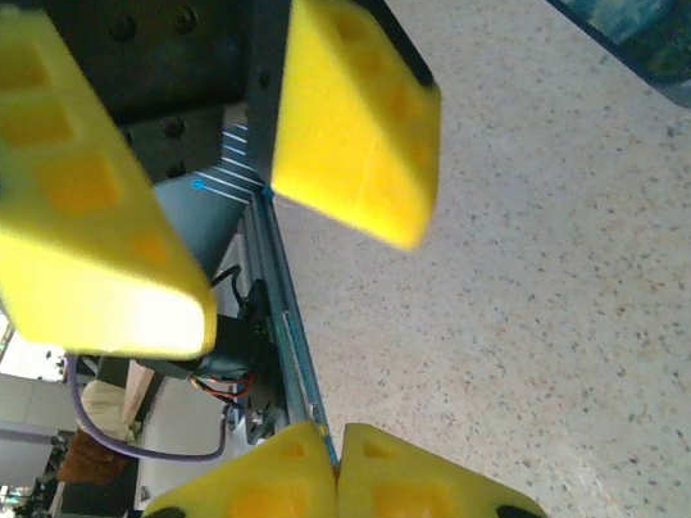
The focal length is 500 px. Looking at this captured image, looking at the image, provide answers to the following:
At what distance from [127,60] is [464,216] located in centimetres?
23.1

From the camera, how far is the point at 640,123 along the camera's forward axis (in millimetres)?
225

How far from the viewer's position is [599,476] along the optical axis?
0.635ft

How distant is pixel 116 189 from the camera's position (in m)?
0.078

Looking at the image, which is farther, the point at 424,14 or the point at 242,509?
the point at 424,14

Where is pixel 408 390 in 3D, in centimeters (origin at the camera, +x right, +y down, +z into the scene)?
(3.9, 8.2, 31.1)

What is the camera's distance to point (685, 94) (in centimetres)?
13.5

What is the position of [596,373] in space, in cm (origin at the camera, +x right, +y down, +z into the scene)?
(10.4, 4.7, 20.8)

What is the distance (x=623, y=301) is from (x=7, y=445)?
639.4cm

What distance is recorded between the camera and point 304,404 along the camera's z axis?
1.396 feet

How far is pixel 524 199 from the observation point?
0.896ft

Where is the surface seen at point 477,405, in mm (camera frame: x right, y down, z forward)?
(68, 76, 259)

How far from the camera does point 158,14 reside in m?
0.120

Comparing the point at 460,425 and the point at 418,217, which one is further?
the point at 460,425

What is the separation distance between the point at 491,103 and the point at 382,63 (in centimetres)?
22.9

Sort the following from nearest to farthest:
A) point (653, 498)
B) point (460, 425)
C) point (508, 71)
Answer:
point (653, 498) < point (460, 425) < point (508, 71)

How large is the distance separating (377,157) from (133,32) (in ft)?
0.220

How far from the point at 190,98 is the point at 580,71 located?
21.4 cm

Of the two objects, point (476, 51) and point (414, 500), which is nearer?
point (414, 500)

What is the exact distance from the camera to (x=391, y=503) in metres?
0.071

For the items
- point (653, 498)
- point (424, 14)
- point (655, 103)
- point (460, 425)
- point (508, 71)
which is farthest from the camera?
point (424, 14)

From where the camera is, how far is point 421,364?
1.010ft

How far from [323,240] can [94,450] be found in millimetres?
2954
